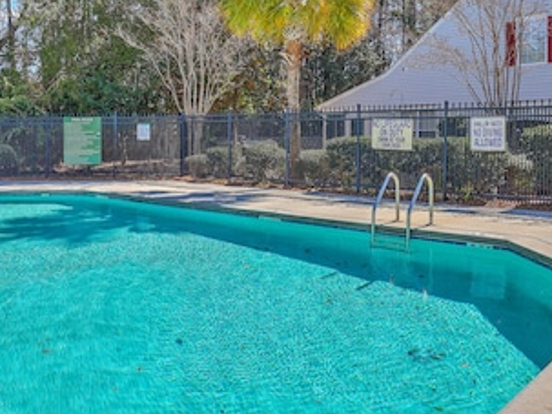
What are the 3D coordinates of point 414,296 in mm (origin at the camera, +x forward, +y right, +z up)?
(6332, 1402, -884)

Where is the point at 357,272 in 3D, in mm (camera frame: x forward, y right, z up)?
(7161, 944, -739)

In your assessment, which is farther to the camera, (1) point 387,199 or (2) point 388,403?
(1) point 387,199

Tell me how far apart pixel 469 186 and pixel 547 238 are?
12.1 ft

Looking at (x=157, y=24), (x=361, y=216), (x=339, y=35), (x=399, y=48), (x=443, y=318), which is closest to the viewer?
(x=443, y=318)

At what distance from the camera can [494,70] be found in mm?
16653

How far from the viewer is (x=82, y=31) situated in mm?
19071

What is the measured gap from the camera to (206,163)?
52.3 feet

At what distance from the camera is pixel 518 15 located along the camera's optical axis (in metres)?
16.3

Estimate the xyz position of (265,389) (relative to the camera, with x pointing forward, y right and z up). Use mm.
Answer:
(4232, -86, -1226)

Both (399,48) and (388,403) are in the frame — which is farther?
(399,48)

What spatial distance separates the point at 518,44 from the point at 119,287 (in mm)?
14119

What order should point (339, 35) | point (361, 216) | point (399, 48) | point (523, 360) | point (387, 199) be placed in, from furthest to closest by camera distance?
point (399, 48)
point (339, 35)
point (387, 199)
point (361, 216)
point (523, 360)

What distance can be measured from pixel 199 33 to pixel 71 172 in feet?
19.1

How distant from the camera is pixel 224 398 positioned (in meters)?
4.10

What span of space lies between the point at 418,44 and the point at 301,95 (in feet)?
37.2

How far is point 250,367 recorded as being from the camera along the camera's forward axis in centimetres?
456

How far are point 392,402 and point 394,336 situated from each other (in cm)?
119

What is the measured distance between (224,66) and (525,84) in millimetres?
9279

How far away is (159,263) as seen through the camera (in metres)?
7.64

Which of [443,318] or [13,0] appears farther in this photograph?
[13,0]

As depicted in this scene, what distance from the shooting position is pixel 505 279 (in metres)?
6.88

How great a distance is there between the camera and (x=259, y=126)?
1486cm
